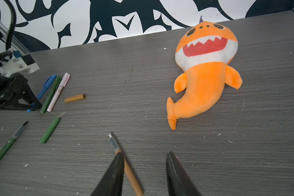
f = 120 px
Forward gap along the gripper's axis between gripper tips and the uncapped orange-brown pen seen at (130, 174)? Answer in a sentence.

Depth-wise, along the approach, the uncapped orange-brown pen seen at (130, 174) lies in front of the fingers by 63 millimeters.

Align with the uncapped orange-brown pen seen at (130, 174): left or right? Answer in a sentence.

With the gripper as reference, the uncapped orange-brown pen seen at (130, 174) sits to the left.

